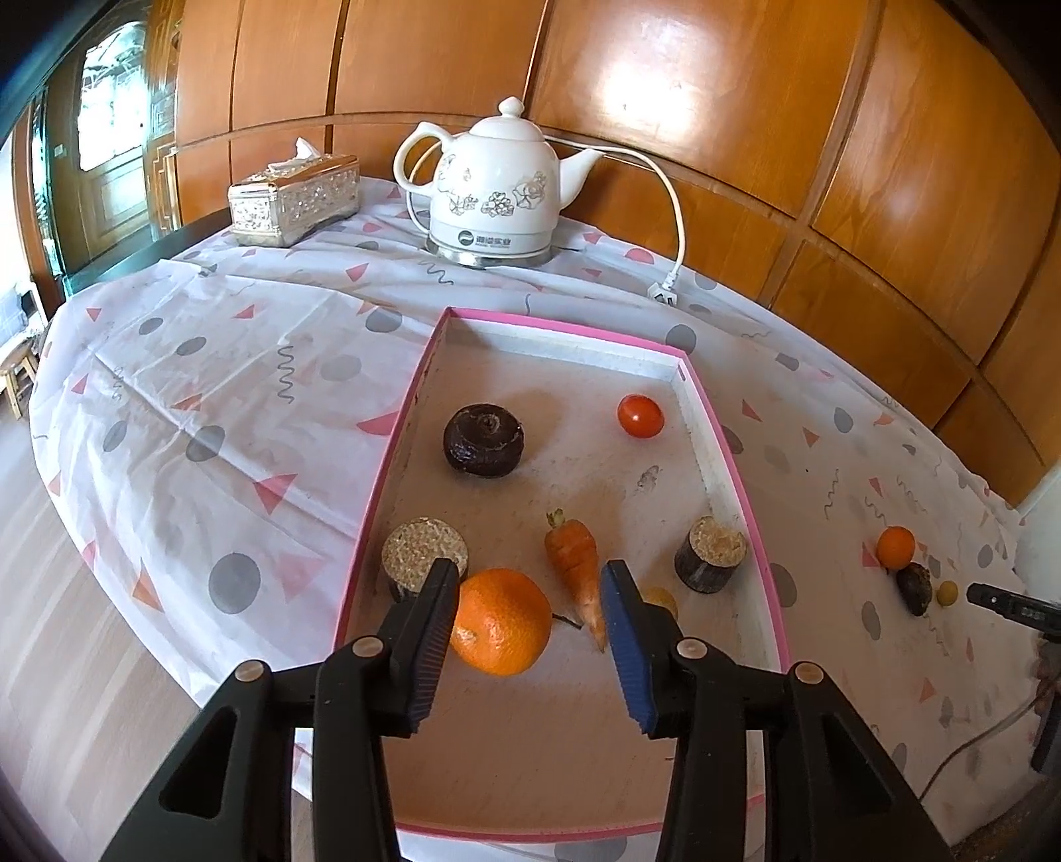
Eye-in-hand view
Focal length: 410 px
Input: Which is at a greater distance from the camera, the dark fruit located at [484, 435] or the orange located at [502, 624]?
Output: the dark fruit
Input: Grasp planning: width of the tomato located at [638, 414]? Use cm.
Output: 3.1 centimeters
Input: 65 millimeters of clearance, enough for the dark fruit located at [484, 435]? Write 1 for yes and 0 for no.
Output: 1
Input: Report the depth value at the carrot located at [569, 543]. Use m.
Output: 0.180 meters
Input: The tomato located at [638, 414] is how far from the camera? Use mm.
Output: 247 millimeters
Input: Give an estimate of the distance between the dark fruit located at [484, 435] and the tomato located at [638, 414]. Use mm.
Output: 101 millimeters
